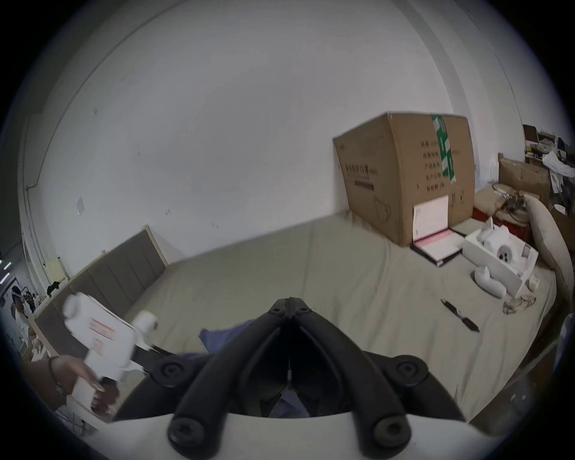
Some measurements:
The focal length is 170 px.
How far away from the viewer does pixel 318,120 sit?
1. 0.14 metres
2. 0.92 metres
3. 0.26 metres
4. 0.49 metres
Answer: 2
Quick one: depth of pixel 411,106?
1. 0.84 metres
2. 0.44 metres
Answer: 1
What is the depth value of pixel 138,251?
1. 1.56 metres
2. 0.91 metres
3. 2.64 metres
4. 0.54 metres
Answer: 2
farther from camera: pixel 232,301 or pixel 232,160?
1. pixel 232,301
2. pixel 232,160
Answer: 2
